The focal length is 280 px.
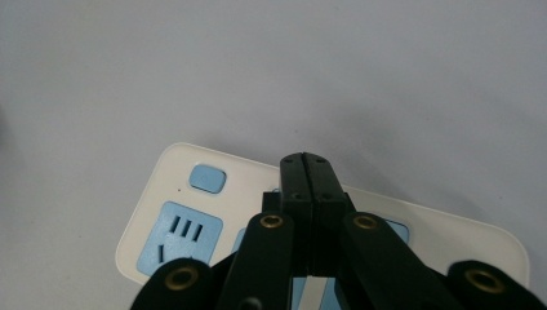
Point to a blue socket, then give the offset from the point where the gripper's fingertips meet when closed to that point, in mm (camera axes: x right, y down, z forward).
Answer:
[178,238], offset (-53, 32, 18)

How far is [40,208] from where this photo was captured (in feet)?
0.624

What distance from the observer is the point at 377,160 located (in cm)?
15.4

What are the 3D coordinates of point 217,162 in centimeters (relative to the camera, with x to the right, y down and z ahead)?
(-2.8, 0.4, 14.1)

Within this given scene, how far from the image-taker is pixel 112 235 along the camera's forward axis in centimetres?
17.1

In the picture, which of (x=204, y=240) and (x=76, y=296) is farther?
(x=76, y=296)

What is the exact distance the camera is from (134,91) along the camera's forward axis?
21.1cm

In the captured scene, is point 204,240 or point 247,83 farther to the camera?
point 247,83

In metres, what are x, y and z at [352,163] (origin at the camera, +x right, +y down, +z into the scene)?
(0.044, 0.005, 0.156)

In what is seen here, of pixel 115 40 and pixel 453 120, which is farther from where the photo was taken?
pixel 115 40

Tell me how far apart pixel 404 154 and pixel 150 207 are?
0.136m

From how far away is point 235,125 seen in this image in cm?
18.1

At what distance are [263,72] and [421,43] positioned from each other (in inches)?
4.00

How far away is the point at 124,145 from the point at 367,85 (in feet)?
0.546

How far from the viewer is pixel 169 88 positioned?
20.4 centimetres

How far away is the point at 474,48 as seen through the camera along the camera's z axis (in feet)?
0.544

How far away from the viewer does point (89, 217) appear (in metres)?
0.179

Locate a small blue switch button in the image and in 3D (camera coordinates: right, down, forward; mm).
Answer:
[208,178], at (-32, 12, 138)

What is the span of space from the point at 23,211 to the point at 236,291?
0.219 meters
